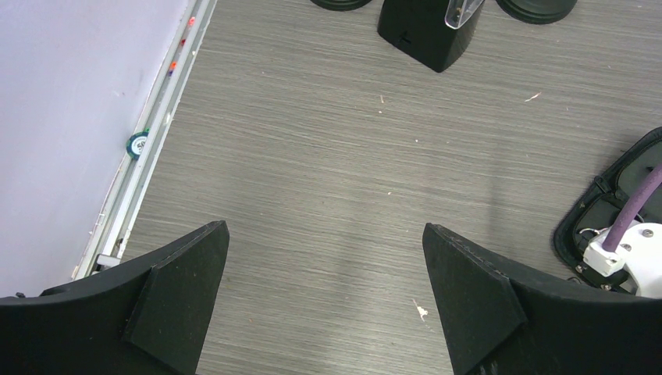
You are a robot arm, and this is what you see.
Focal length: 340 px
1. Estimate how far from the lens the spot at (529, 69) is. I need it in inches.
16.6 in
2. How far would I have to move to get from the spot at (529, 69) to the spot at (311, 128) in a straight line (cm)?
28.5 cm
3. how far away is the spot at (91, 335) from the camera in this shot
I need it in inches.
2.5 in
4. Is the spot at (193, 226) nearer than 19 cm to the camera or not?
no
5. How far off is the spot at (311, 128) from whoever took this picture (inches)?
15.7 in
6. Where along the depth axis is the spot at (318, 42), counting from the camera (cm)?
43.5 cm
